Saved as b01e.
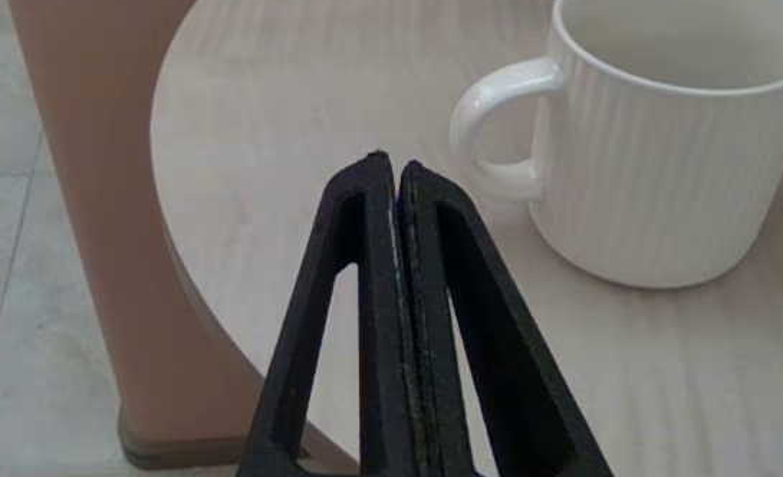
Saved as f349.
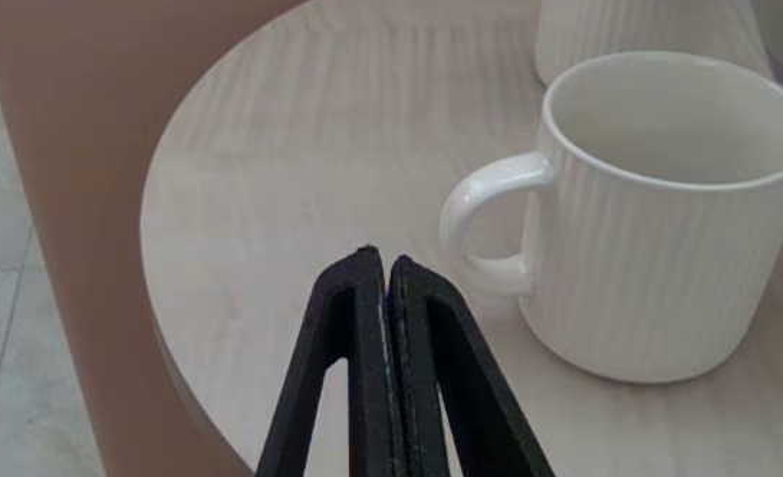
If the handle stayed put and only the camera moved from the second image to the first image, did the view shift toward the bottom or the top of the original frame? The bottom.
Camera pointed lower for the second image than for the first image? No.
